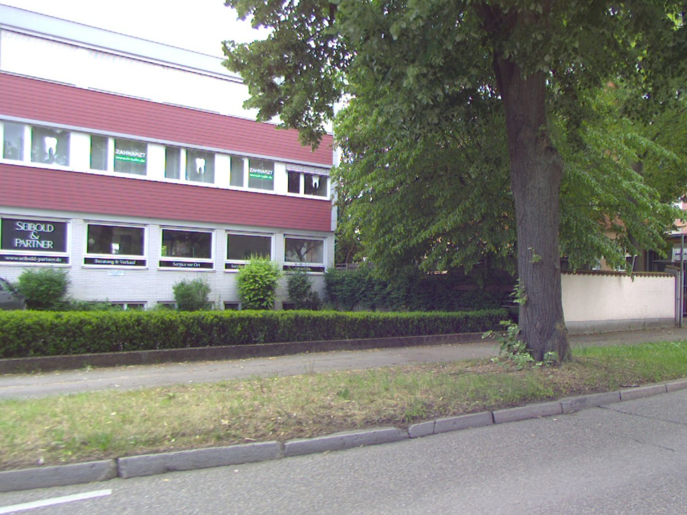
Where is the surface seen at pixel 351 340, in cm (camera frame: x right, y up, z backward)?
(18, -168, -1056)

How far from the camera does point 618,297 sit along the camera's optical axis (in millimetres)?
15232

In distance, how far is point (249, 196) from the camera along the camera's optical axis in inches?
870

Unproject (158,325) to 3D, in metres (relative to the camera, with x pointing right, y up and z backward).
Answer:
(-3.28, -1.16, -9.00)

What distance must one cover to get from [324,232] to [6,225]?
12475 mm

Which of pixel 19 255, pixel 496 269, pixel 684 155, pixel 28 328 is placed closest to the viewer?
pixel 28 328

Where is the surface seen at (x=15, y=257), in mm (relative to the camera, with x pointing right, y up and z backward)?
(-11527, -11, -18079)

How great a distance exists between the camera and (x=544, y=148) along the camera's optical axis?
25.2 ft

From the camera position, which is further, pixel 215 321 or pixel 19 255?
pixel 19 255

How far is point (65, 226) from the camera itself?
18968 millimetres

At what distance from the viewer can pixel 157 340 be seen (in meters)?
8.79

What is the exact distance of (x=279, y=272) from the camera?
22.8 m

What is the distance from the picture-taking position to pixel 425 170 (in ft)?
59.8

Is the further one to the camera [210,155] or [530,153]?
[210,155]

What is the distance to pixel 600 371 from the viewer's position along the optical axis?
713cm

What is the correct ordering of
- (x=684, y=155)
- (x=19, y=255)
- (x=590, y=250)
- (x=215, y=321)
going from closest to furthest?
1. (x=215, y=321)
2. (x=590, y=250)
3. (x=19, y=255)
4. (x=684, y=155)

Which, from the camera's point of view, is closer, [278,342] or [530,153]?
[530,153]

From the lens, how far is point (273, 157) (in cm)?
2283

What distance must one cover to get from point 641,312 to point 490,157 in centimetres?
898

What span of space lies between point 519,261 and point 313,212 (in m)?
16.4

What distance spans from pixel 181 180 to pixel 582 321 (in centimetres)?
1574

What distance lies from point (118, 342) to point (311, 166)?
1642 cm

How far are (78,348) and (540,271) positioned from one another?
738cm
